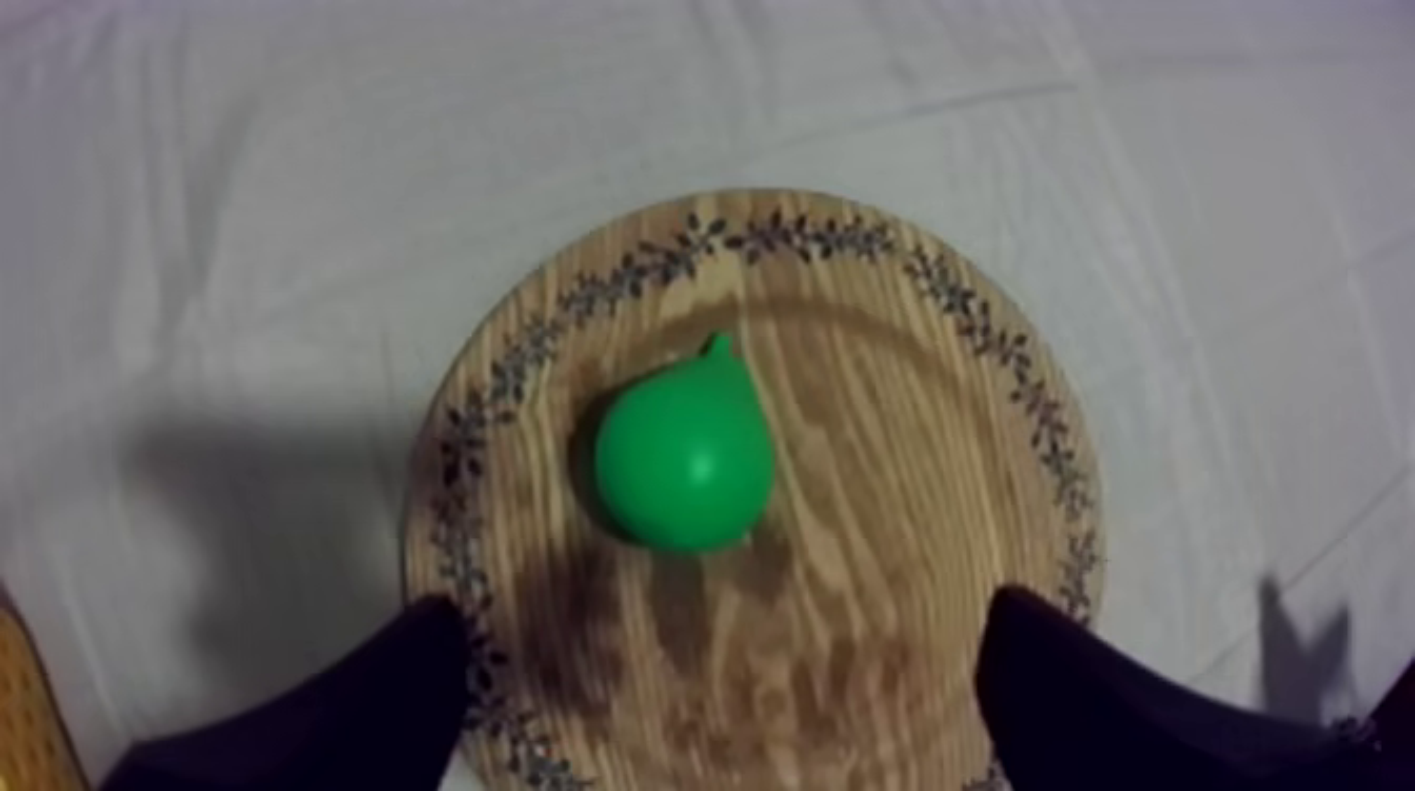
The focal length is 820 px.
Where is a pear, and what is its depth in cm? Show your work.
Position in the image: (681, 453)
Endpoints: (602, 507), (766, 416)
Apparent span = sqrt((766 - 602)^2 + (507 - 416)^2) = 188 px
Physical span ≈ 7.3 cm
Distance from the camera = focal length * physical span / apparent span = 820 * 7.3 / 188 = 31.8 cm
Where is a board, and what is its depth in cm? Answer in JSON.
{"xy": [885, 526], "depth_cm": 36.2}
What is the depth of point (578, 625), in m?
0.331
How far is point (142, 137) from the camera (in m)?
0.322
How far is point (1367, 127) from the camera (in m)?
0.507
